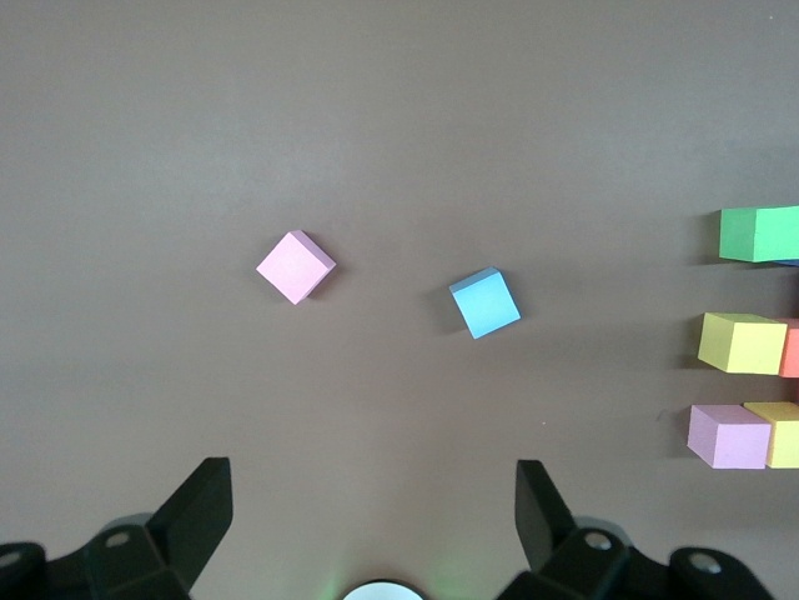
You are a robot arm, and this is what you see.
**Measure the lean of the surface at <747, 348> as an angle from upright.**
89 deg

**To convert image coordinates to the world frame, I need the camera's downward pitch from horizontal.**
80 deg

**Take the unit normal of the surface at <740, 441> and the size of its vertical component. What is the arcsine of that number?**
88 deg

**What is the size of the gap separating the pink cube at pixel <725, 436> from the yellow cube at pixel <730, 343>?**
6 cm

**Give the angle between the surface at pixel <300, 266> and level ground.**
0 deg

